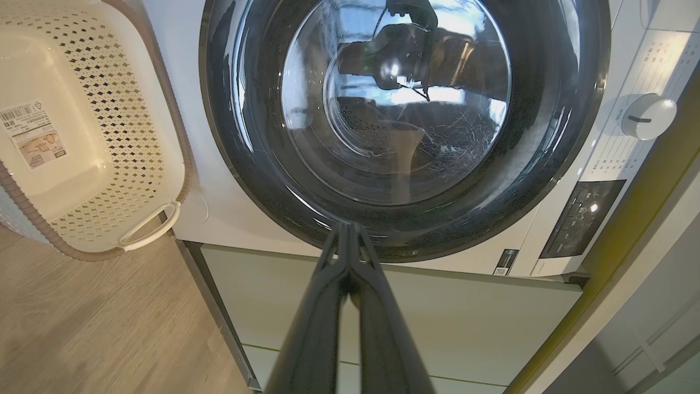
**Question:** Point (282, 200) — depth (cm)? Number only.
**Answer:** 41.1

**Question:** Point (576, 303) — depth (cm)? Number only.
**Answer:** 48.0

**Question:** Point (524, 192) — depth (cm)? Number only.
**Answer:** 35.1

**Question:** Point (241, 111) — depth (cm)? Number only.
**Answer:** 35.9

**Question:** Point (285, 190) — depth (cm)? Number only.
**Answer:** 40.8

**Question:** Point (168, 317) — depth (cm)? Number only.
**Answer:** 60.5

